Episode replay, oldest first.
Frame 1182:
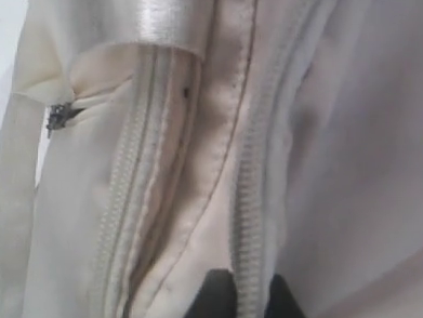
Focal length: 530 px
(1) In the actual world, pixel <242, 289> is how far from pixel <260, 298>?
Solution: 0.004 m
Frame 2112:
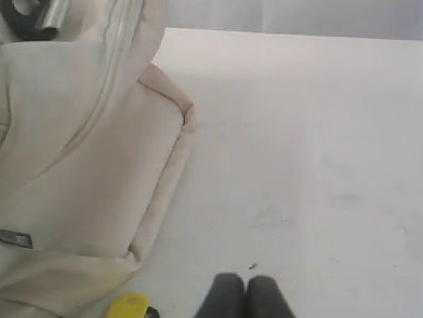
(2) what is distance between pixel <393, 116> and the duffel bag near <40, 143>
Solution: 0.383 m
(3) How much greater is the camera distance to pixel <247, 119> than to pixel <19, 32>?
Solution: 0.243 m
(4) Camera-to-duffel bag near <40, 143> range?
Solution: 0.226 m
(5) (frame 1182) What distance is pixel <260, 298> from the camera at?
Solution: 0.100 m
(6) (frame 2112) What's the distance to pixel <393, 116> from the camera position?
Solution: 0.515 m
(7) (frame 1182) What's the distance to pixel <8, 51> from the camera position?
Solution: 0.298 m
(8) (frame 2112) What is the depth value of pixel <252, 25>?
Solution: 0.774 m
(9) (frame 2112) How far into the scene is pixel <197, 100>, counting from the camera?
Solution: 0.542 m
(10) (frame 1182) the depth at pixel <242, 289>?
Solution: 0.103 m
